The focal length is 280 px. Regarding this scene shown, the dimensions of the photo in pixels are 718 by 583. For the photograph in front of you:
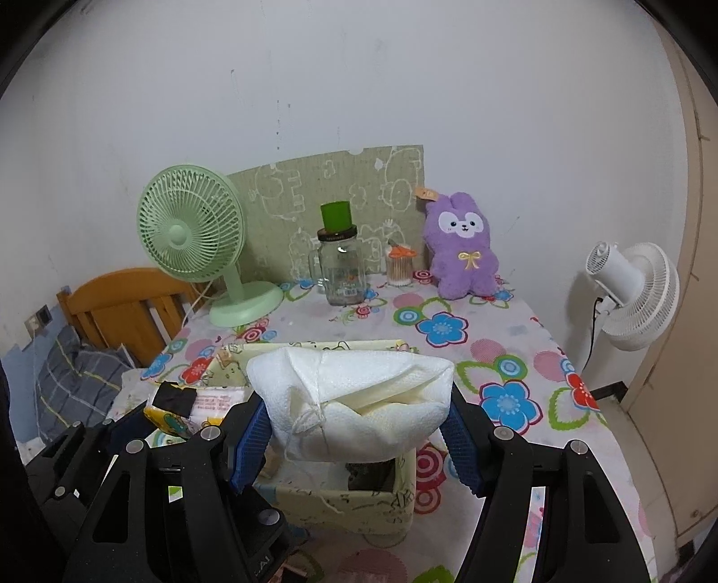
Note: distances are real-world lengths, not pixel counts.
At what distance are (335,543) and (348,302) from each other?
0.405 metres

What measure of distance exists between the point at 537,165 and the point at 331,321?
0.585 metres

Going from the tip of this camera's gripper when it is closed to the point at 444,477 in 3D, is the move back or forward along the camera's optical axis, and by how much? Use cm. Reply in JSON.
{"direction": "forward", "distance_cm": 8.6}

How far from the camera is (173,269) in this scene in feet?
1.344

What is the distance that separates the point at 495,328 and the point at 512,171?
0.379 metres

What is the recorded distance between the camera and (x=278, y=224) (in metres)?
0.595

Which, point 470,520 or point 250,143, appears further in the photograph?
point 250,143

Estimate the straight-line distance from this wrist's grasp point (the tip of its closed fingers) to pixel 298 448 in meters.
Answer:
0.046

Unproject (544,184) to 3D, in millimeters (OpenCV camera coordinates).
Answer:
(445, -292, 499)

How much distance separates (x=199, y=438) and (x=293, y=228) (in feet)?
1.912

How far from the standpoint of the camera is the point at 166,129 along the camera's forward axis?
0.458 metres

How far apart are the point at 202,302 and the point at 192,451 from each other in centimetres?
69.3

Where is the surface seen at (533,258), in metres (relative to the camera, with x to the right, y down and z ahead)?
(0.451, -0.124, 0.594)

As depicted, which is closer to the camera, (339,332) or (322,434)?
(322,434)

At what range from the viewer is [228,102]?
44.1cm

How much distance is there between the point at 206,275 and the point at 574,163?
863mm

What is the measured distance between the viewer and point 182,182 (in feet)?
1.100

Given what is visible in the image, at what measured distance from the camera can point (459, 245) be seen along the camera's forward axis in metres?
0.473

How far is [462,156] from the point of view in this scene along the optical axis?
495mm

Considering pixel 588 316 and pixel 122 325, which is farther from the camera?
pixel 122 325

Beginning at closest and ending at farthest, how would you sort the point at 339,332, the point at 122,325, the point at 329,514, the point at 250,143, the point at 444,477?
the point at 329,514 < the point at 444,477 < the point at 339,332 < the point at 250,143 < the point at 122,325

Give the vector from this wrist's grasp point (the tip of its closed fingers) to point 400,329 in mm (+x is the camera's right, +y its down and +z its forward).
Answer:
(67, -1, 305)

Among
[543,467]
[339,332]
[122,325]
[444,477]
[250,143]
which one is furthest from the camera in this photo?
[122,325]

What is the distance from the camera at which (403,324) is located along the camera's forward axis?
44.7 centimetres

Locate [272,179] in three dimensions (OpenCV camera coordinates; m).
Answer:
(-0.187, -0.282, 0.541)

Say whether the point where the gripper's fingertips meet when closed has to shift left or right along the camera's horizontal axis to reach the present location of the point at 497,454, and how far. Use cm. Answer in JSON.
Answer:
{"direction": "right", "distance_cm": 4.0}

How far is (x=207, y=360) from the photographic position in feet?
1.374
